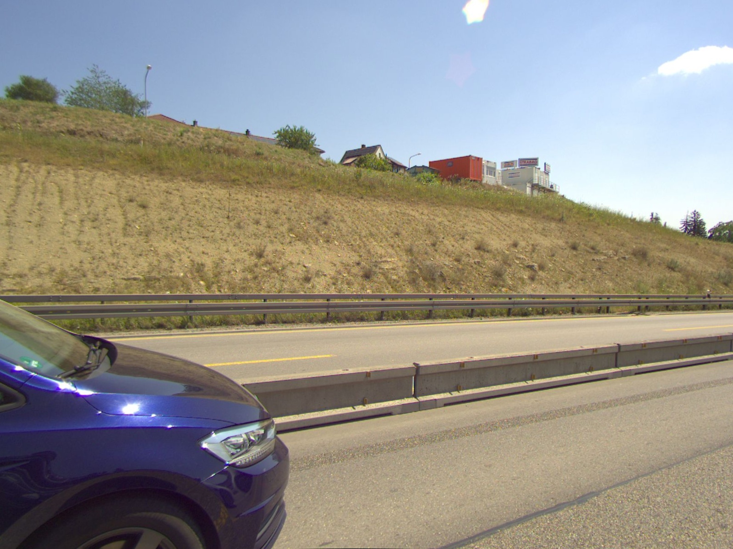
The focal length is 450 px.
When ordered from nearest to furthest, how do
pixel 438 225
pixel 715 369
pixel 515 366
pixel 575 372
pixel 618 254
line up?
pixel 515 366 < pixel 575 372 < pixel 715 369 < pixel 438 225 < pixel 618 254

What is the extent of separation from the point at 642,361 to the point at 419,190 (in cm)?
2528

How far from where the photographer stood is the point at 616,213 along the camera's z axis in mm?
45142

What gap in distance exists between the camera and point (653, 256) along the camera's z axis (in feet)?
125

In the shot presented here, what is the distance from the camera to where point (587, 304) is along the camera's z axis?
2104 cm

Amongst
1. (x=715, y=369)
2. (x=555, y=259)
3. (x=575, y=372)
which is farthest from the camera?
(x=555, y=259)

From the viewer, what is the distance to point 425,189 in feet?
107

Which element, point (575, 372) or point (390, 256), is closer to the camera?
point (575, 372)

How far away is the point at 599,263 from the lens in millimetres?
31904

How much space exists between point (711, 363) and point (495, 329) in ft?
16.4

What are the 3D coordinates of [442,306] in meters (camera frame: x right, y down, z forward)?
(2.72, 1.12, 16.23)

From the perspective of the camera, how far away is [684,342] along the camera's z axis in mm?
8482

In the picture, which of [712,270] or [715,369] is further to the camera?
[712,270]

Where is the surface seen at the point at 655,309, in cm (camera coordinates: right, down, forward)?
(1393, 165, 2194)

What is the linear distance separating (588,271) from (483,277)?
1031 centimetres

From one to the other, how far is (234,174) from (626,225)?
37.8 meters

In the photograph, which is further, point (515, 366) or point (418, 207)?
point (418, 207)

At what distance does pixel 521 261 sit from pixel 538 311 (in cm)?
984

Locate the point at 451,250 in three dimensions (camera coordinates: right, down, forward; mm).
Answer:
(4809, -1304, 25449)

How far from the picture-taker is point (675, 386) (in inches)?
246

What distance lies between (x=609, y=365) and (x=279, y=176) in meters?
21.7

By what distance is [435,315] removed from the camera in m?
15.5

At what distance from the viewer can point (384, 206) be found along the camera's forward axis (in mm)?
27444
